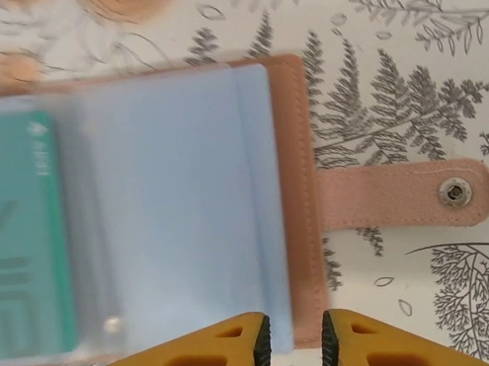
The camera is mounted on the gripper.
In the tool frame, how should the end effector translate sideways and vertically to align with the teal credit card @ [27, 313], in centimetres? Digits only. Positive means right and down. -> [-9.8, 3.1]
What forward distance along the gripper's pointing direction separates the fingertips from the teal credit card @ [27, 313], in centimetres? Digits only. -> 3.7
